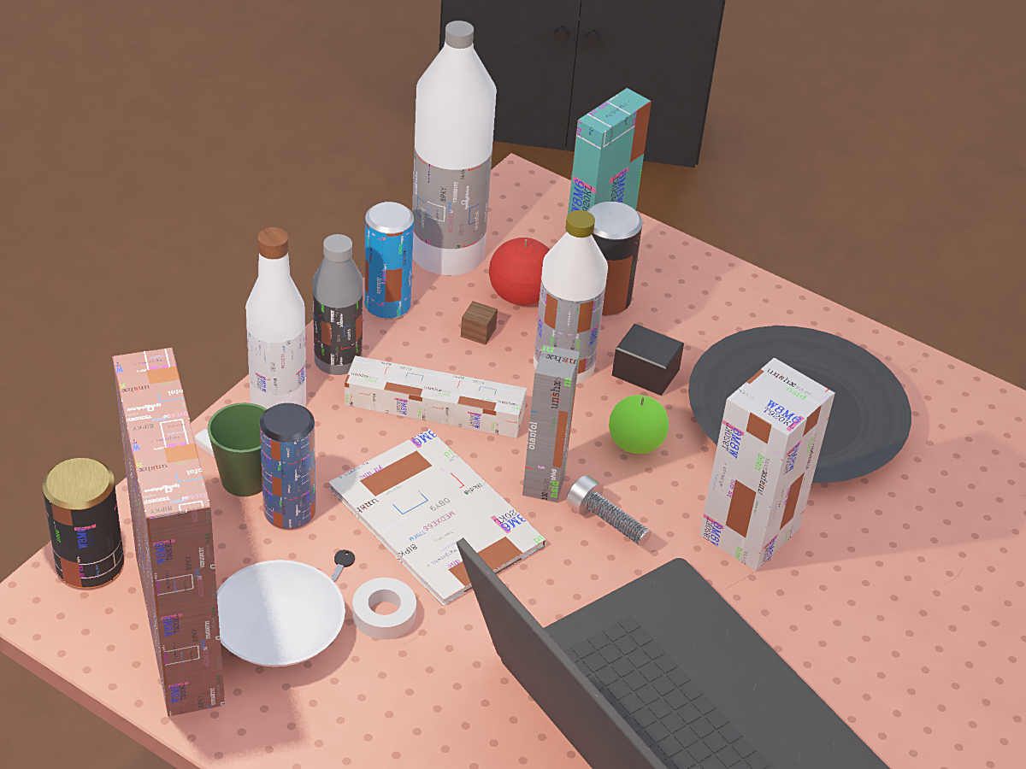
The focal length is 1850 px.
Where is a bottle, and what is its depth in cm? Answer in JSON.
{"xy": [452, 156], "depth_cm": 204.6}
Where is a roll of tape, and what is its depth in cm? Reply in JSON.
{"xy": [380, 622], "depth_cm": 176.5}
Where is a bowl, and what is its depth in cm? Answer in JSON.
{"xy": [279, 613], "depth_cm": 178.4}
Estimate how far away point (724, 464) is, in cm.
181.2
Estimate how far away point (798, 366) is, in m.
2.085
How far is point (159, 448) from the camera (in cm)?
156.1
